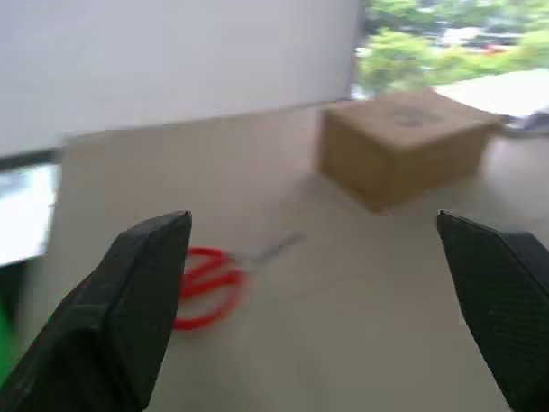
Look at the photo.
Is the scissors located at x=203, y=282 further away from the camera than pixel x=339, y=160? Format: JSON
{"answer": false}
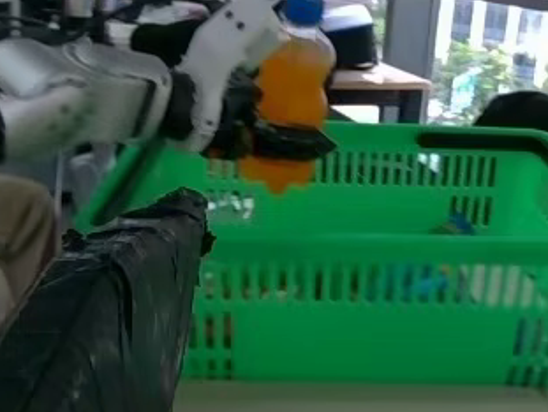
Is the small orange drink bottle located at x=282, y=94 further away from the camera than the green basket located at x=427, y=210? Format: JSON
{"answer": false}
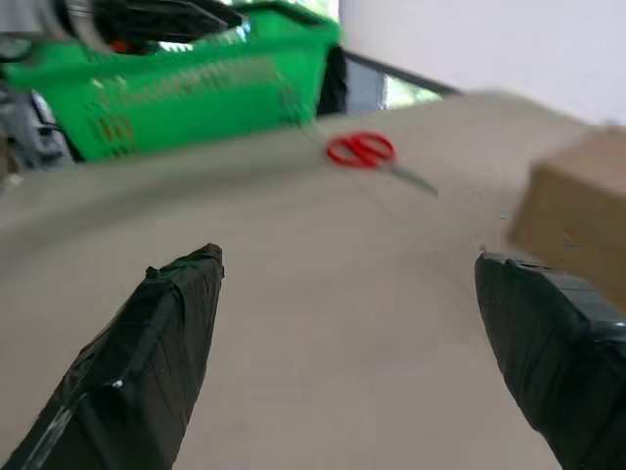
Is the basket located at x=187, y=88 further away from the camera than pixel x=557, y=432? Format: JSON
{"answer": true}
